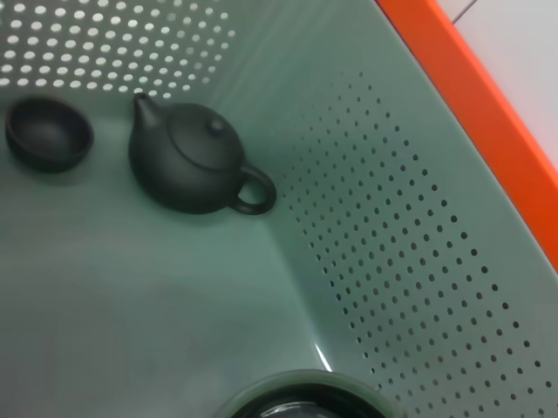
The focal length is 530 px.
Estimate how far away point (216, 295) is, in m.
0.34
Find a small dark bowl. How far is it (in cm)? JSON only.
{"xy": [48, 135], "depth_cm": 31.6}
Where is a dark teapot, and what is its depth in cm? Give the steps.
Location: (188, 161)
Edge pixels: (129, 146), (262, 172)
Span in the image = sqrt((262 - 129)^2 + (172 - 146)^2) = 136 px
Physical span ≈ 9.0 cm
Distance from the camera = focal length * physical span / span in the image = 530 * 9.0 / 136 = 35.1 cm
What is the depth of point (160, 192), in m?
0.34
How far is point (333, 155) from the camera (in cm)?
33.9
